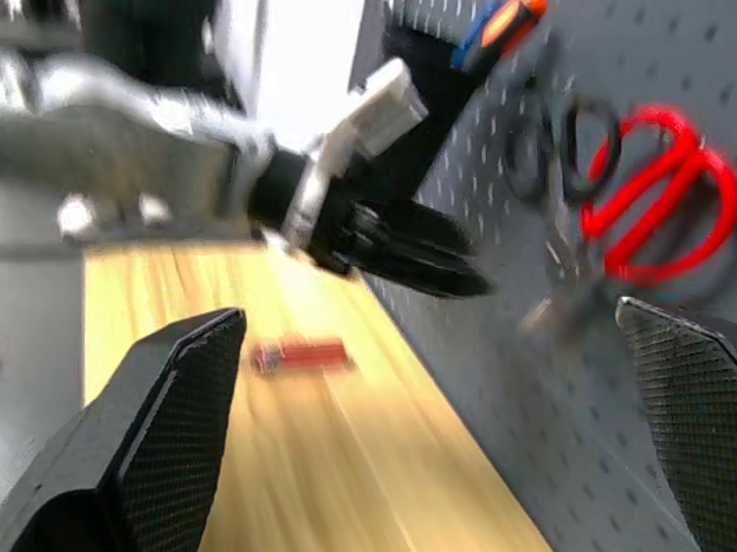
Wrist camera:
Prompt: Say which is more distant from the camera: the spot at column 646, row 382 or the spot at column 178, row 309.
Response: spot at column 178, row 309

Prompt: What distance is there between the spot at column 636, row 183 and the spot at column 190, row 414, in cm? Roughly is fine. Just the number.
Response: 26

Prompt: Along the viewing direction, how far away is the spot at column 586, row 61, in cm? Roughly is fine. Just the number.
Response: 33

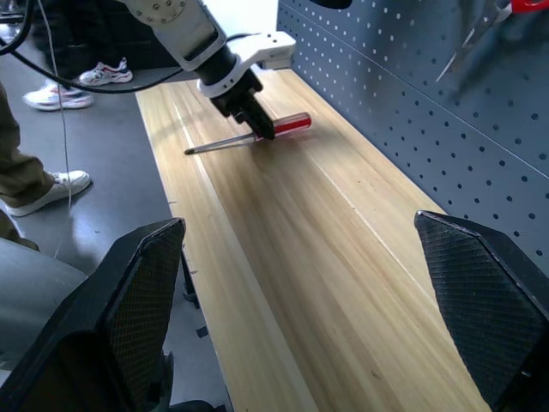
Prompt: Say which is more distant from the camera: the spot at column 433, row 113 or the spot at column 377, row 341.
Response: spot at column 433, row 113

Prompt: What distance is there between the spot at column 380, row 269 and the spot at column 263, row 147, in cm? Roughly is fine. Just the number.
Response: 22

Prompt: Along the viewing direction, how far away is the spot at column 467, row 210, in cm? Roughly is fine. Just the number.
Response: 36

